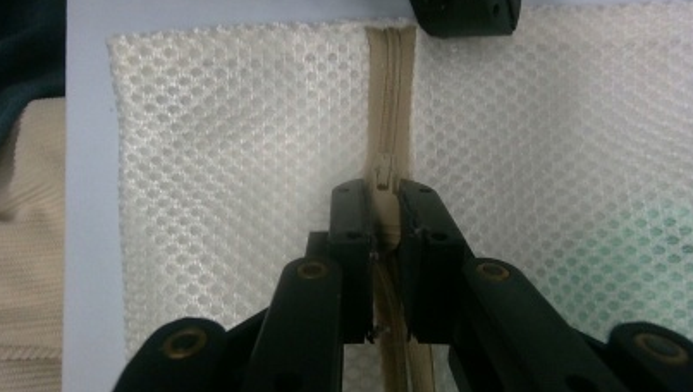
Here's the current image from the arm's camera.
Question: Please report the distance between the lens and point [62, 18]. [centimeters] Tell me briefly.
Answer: Point [62, 18] has a depth from the camera of 26.0 centimeters.

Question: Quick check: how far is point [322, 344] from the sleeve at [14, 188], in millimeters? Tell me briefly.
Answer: A straight line from point [322, 344] to the sleeve at [14, 188] would be 206 millimeters long.

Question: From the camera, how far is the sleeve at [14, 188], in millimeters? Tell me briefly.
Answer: Looking through the camera, the sleeve at [14, 188] is about 179 millimeters away.

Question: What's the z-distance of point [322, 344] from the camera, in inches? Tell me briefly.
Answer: The camera sees point [322, 344] at a depth of 2.0 inches.

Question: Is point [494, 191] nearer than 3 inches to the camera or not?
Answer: No

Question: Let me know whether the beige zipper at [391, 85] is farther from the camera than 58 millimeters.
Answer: Yes

